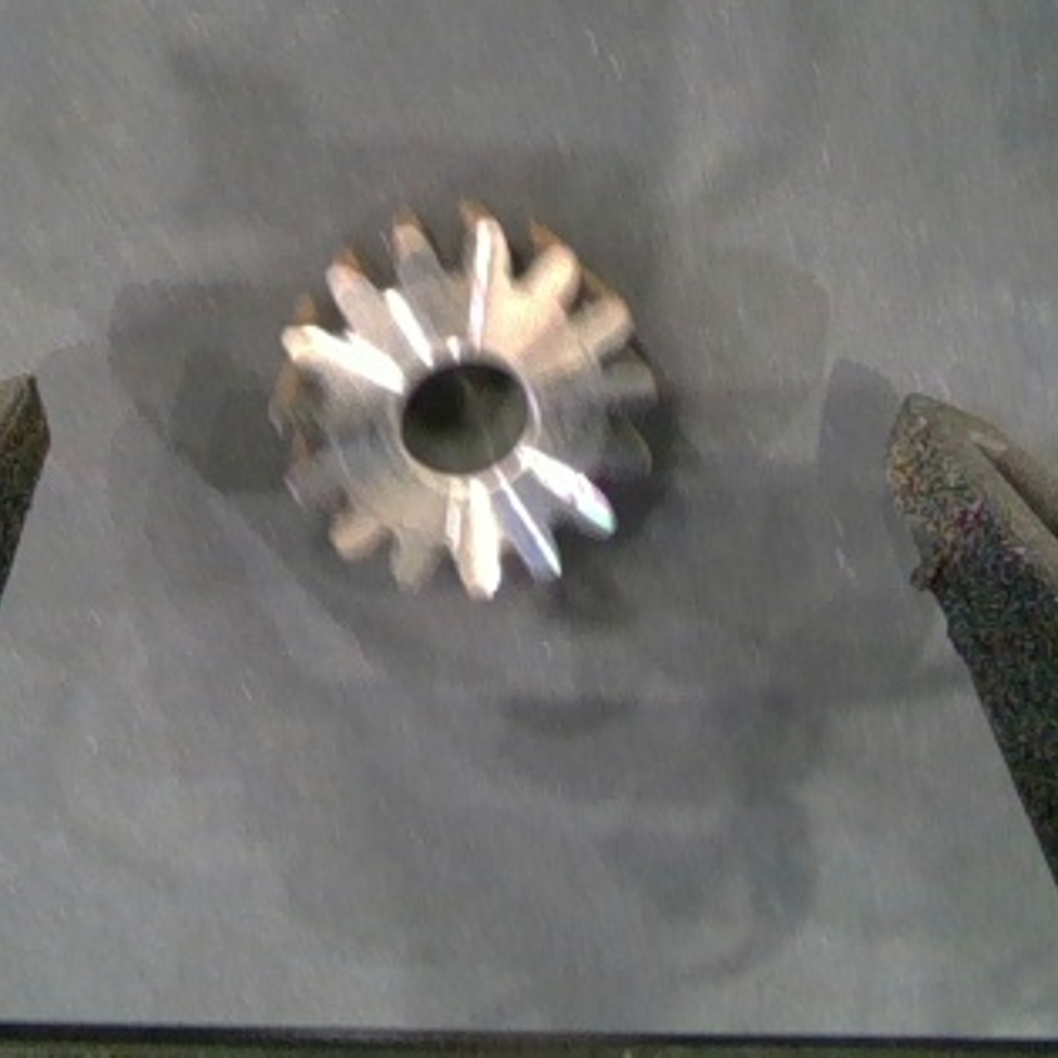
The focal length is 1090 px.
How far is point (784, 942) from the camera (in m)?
0.179
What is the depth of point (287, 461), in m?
0.151
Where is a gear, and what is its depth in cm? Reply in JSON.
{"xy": [455, 401], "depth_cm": 13.4}
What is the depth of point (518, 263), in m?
0.142
